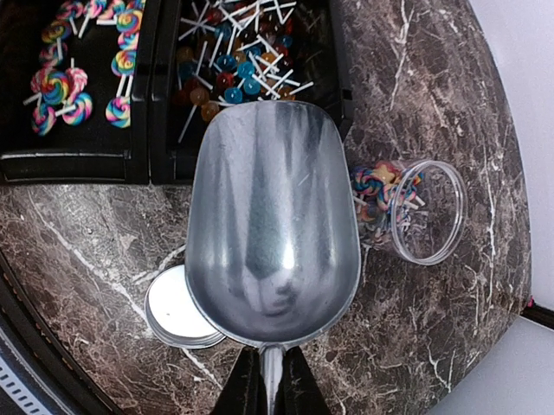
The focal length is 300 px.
how much further back is the spot at pixel (497, 118) compared to the spot at pixel (28, 300)
Use a full sentence.
The camera's distance to the spot at pixel (497, 118) is greater than its distance to the spot at pixel (28, 300) by 14.6cm.

The spot at pixel (361, 316) from the spot at pixel (296, 154), distance? Use a full sentence.
distance from the spot at pixel (361, 316) to the spot at pixel (296, 154) is roughly 27.0cm

how much behind the spot at pixel (464, 220) is the spot at pixel (361, 316)
Use a full sentence.
Along the viewing axis, the spot at pixel (361, 316) lies beyond the spot at pixel (464, 220) by 9.6cm.

